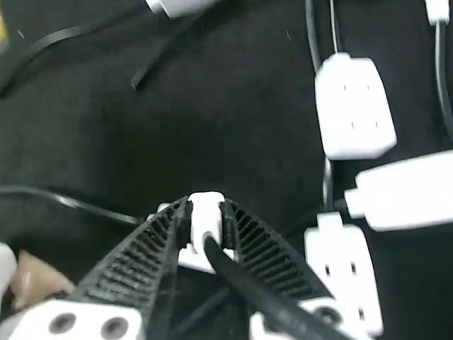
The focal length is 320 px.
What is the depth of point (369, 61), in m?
0.164
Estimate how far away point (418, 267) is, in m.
0.162
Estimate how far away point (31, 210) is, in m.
0.214
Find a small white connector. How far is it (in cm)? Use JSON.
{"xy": [354, 116], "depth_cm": 15.6}
